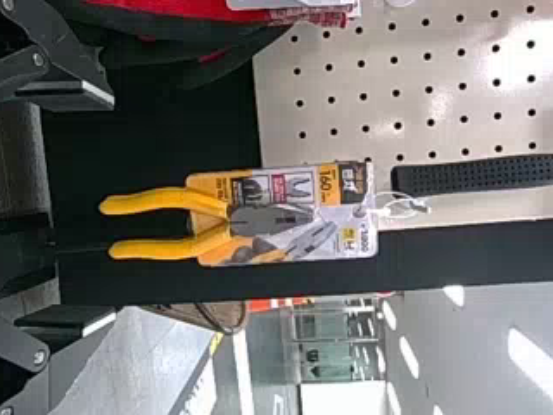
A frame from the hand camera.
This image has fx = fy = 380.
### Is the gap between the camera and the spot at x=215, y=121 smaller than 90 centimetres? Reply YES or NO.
YES.

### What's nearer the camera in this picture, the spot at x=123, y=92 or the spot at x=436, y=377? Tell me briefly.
The spot at x=123, y=92, I think.

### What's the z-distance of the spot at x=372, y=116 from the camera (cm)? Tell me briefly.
Depth: 34.1 centimetres.

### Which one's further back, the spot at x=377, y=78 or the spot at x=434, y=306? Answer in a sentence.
The spot at x=434, y=306 is the more distant one.

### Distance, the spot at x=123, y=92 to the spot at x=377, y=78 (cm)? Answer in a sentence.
It's about 24.9 centimetres.

